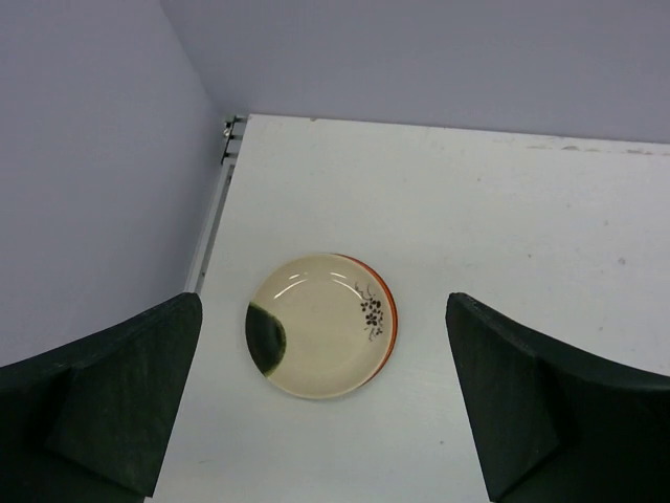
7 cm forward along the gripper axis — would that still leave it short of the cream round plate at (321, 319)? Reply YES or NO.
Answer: YES
